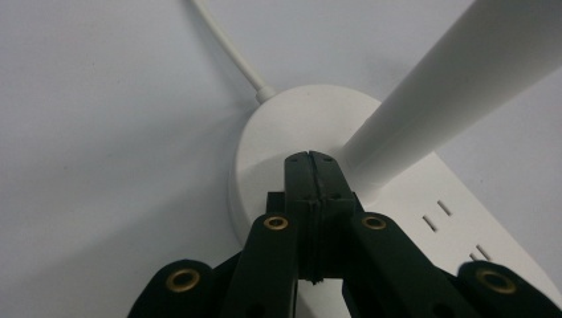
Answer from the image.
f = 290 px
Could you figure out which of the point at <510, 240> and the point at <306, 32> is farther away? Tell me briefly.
The point at <306, 32>, by depth.
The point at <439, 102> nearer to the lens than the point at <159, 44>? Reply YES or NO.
YES.
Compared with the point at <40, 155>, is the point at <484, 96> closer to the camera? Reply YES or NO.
YES.
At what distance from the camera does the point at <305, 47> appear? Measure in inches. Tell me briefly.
Maybe 7.8 inches.
